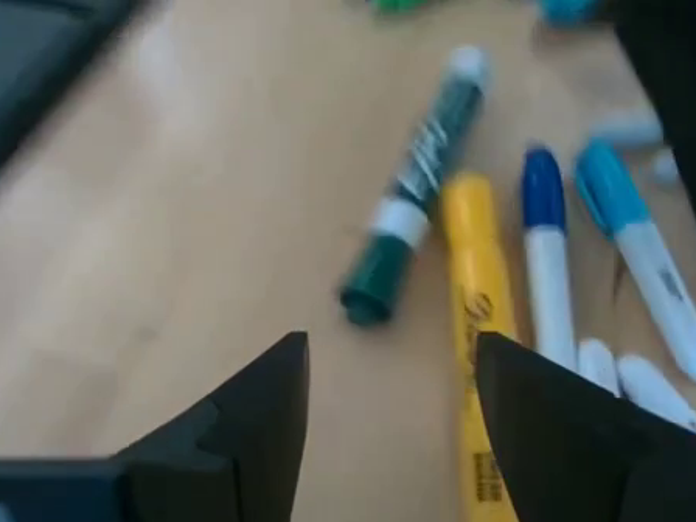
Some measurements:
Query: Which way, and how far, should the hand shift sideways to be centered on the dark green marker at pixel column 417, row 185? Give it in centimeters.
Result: 1.5 centimeters right
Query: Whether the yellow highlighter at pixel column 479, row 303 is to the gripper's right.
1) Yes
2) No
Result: 1) Yes
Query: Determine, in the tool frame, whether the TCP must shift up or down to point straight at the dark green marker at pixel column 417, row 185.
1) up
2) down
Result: 1) up
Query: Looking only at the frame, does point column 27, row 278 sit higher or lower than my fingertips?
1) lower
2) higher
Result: 2) higher
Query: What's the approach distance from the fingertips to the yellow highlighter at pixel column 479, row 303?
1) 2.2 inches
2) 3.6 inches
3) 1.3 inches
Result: 3) 1.3 inches
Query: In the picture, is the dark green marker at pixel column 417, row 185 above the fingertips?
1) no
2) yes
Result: 2) yes
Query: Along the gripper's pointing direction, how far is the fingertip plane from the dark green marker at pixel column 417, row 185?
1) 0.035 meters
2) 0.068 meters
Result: 2) 0.068 meters
